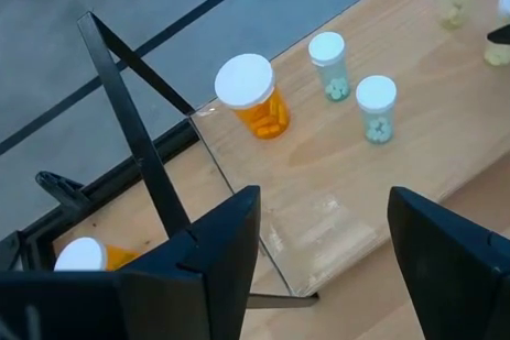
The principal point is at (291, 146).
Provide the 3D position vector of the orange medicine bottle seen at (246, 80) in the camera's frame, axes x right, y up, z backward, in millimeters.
-34, 48, -262
